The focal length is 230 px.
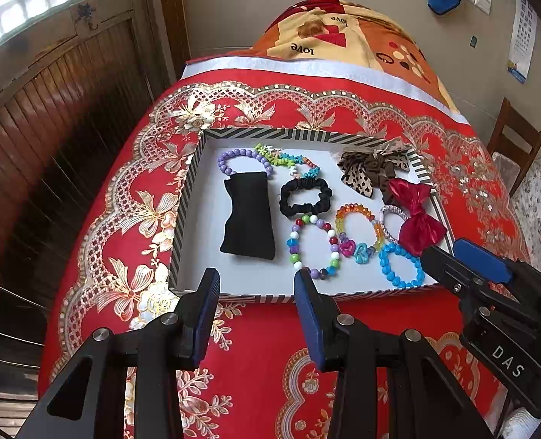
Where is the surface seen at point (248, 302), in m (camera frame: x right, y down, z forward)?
(-0.020, 0.080, 0.214)

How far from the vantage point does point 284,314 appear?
0.702 feet

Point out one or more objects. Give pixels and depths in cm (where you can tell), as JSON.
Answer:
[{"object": "black pouch", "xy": [249, 219], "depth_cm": 22.6}, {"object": "multicolour bead bracelet", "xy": [312, 248]}, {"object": "wooden chair", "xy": [516, 144]}, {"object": "wooden panelled wall", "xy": [31, 132]}, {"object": "red satin bow", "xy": [416, 219], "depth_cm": 25.4}, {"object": "folded orange blanket", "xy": [334, 42], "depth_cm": 40.5}]

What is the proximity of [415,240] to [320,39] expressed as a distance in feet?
1.506

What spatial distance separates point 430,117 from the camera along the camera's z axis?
386 mm

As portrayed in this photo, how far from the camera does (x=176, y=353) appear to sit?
0.209 ft

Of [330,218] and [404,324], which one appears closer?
[404,324]

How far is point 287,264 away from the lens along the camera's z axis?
0.240 m

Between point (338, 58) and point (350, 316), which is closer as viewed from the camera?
point (350, 316)

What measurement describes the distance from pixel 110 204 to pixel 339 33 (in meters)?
0.596

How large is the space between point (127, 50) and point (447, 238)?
741 millimetres

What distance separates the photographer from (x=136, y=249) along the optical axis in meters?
0.239

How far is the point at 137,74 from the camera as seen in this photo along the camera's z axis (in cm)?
45.7

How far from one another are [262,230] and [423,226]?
0.668 ft

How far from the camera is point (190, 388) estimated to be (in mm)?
168

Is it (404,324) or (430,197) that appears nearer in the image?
(404,324)

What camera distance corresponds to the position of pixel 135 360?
6.2 cm

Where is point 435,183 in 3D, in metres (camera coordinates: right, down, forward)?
(0.288, -0.063, 0.329)
